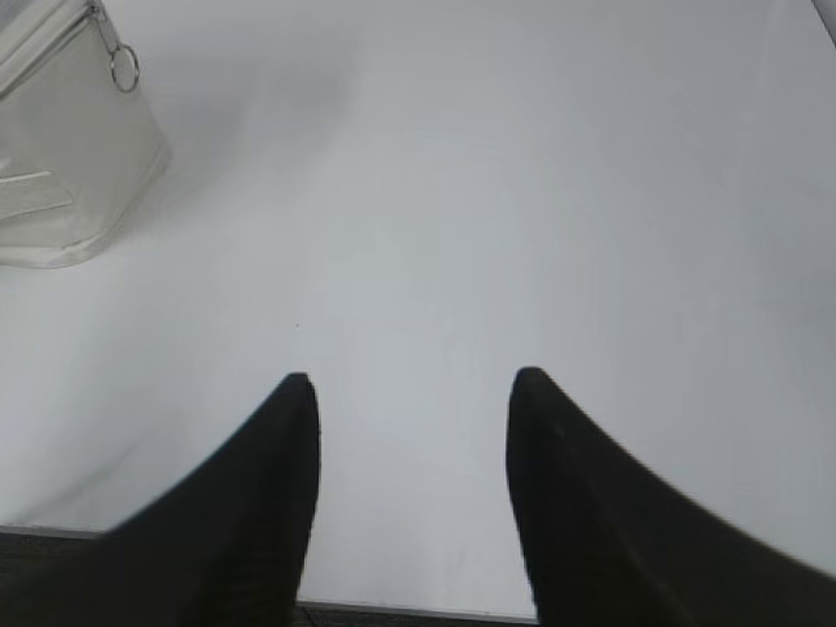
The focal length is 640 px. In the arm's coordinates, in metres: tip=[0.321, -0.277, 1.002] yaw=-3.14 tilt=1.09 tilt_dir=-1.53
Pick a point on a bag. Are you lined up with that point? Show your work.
Bag: pixel (65, 144)
Where the gripper would land if lowered vertically: below the image
Offset right in the image ≈ -0.219 m
Offset up in the image ≈ 0.263 m
Image right, in the arm's axes = (cos(yaw), sin(yaw)) = (cos(-3.14), sin(-3.14)) = (-1.000, -0.002)
Image up, in the arm's axes = (-sin(yaw), cos(yaw)) = (0.002, -1.000)
Move = offset right × image right + offset up × image up = -0.219 × (-1.000, -0.002) + 0.263 × (0.002, -1.000) = (0.220, -0.263) m
New position = tip + move = (0.321, -0.277) + (0.220, -0.263) = (0.541, -0.540) m
Distance to move = √(0.220² + (-0.263)²) = 0.343 m
Lined up (within 0.02 m)? 0.343 ≥ 0.02, so no
